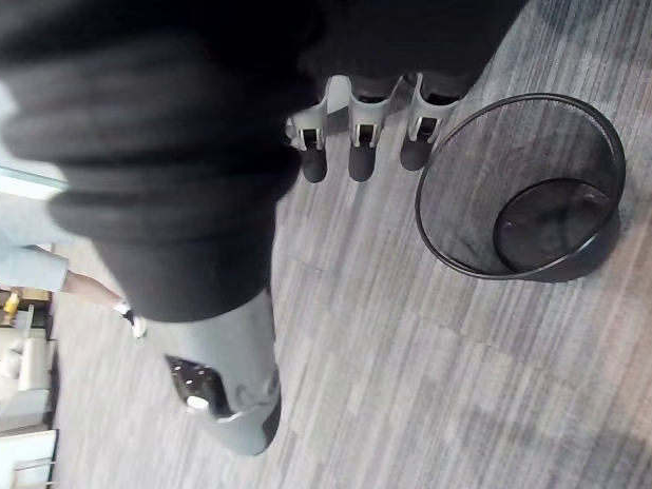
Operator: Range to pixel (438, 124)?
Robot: The camera is separated from pixel (438, 124) by 12.3 centimeters.
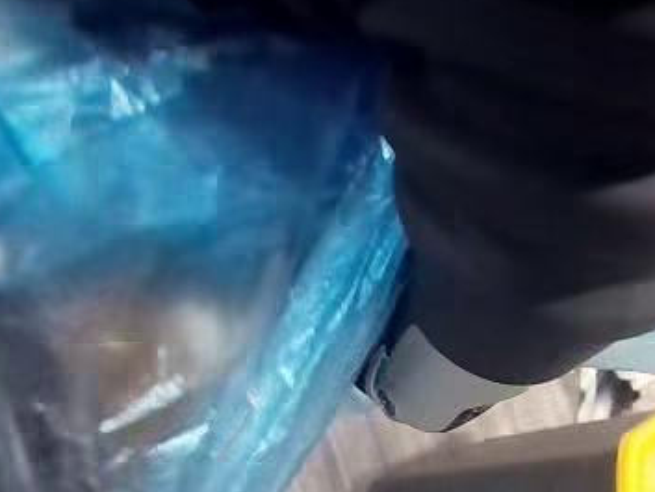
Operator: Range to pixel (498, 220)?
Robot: The camera is separated from pixel (498, 220) by 6.8 centimeters.
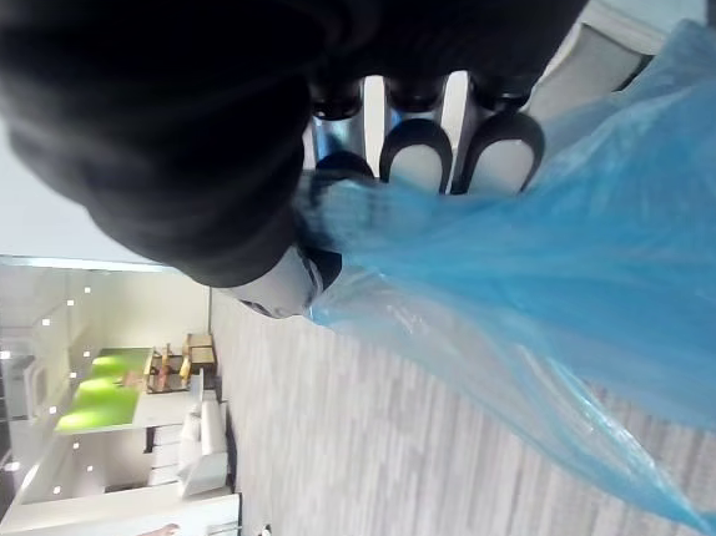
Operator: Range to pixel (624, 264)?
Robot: The camera is separated from pixel (624, 264) by 8.9 centimeters.
